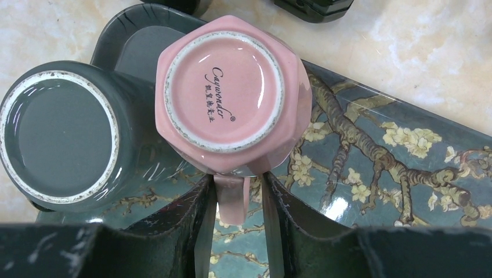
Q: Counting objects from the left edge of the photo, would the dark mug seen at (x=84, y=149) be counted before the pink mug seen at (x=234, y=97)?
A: yes
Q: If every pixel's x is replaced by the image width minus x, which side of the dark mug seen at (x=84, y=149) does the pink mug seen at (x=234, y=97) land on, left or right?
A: left
